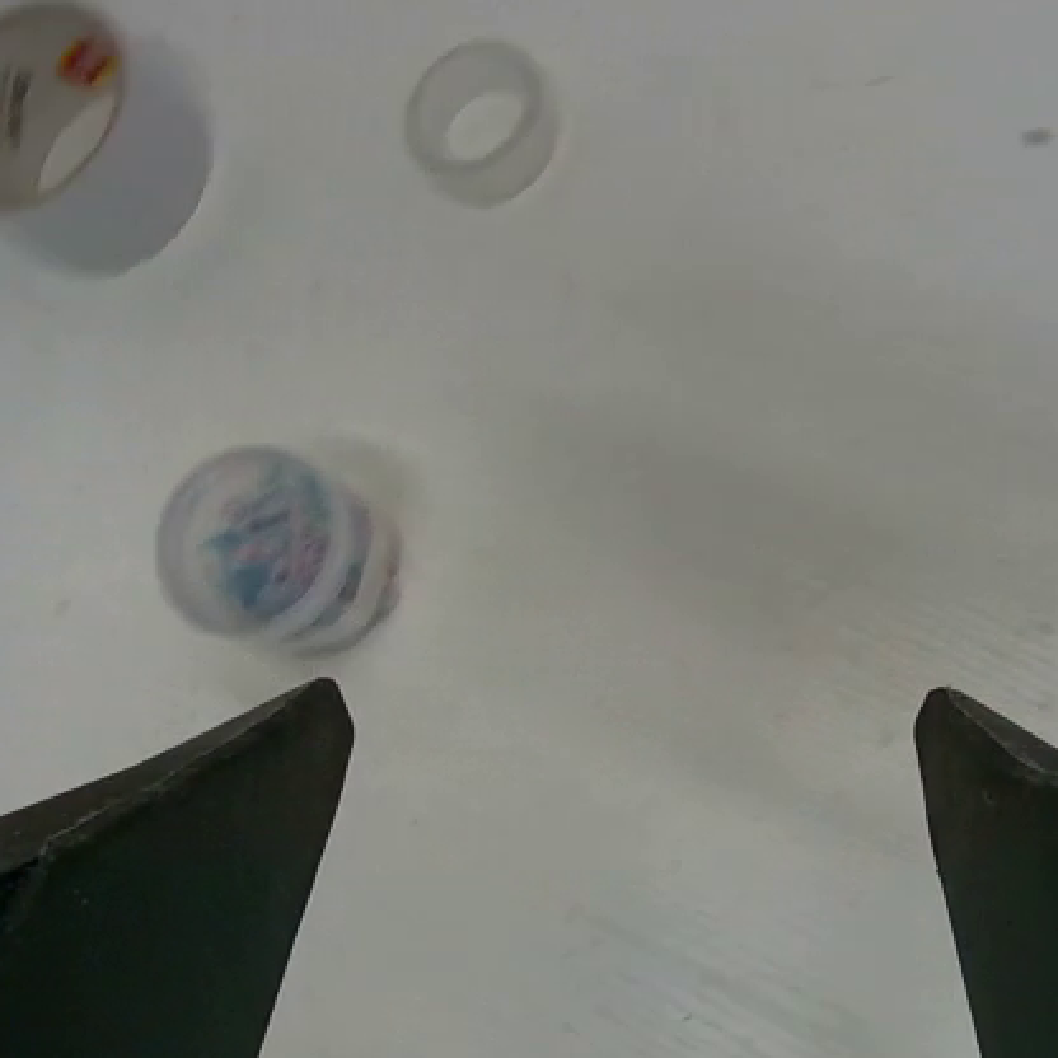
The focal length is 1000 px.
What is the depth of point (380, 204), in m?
0.36
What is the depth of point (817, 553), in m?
0.31
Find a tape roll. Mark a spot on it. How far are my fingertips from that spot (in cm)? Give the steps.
Where the fingertips would meet: at (629, 710), depth ≈ 14.9 cm
Tape roll: at (87, 192), depth ≈ 34.6 cm
Ahead = object depth - fingertip depth = 34.6 - 14.9 = 19.7 cm
Right of the fingertips ≈ -19.9 cm
Down from the fingertips ≈ -16.0 cm
Straight-line distance = sqrt(ahead^2 + right^2 + down^2) = sqrt(19.7^2 + (-19.9)^2 + (-16.0)^2) = 32.3 cm
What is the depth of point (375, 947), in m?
0.32
